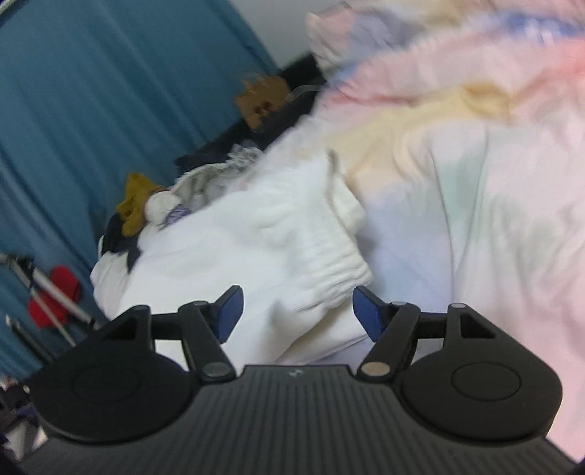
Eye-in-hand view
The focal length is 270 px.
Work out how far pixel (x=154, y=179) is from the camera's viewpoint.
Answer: 1354 mm.
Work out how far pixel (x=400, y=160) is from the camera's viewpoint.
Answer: 309 mm.
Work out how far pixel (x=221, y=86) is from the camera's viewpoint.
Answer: 1469 mm.
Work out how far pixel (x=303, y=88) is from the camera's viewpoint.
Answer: 983 mm.
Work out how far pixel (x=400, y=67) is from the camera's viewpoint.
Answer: 441 mm.
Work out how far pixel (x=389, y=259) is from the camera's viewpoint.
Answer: 249 mm.
